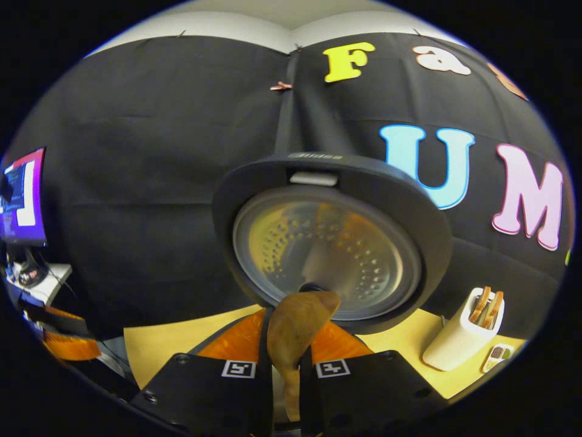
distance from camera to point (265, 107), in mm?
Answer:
It's about 856 mm away.
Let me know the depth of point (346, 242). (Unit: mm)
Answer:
Maybe 153 mm.
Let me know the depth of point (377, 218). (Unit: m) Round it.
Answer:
Its depth is about 0.12 m.
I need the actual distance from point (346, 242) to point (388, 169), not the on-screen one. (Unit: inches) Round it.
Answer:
Best guess: 3 in.
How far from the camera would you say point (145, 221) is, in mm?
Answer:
Depth: 729 mm.
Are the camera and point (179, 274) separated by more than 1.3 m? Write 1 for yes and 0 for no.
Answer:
0
